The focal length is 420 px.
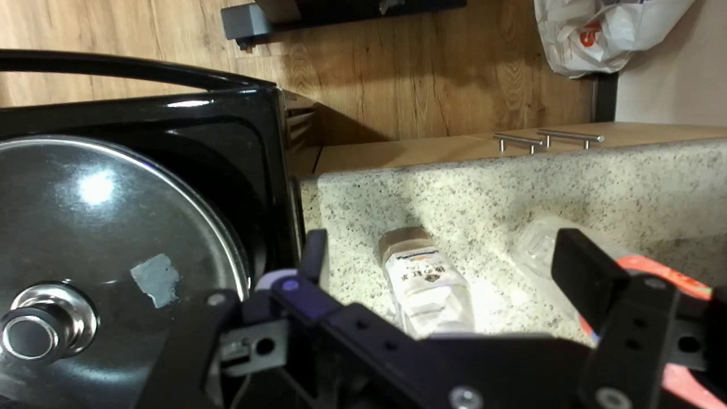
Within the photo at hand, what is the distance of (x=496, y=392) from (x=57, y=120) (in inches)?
17.08

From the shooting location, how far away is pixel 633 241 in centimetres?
48.7

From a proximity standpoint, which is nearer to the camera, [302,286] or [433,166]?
[302,286]

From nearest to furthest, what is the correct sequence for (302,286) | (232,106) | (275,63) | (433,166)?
(302,286), (232,106), (433,166), (275,63)

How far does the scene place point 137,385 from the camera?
39.5 centimetres

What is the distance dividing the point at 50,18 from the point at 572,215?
1.343 metres

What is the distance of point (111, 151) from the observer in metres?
0.308

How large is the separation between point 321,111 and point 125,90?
544mm

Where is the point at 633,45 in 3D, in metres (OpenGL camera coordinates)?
(0.572, 0.341, -0.891)

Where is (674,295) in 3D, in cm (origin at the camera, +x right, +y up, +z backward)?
(8.2, -2.4, -11.1)

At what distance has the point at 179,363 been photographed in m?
0.087

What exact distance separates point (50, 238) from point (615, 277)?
420 mm

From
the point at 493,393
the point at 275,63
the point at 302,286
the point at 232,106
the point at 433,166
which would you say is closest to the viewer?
the point at 493,393

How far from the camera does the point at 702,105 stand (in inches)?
35.09

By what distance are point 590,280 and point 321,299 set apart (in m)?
0.089

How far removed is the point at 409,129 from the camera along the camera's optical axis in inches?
49.29

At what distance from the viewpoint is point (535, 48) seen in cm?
122.8

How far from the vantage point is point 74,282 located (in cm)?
37.6

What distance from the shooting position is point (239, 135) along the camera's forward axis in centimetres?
38.5

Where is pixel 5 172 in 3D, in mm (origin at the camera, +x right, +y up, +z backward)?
(-290, 26, -336)

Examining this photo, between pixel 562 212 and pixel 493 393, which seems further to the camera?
pixel 562 212

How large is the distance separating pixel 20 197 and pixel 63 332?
117mm

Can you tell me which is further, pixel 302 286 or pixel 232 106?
pixel 232 106
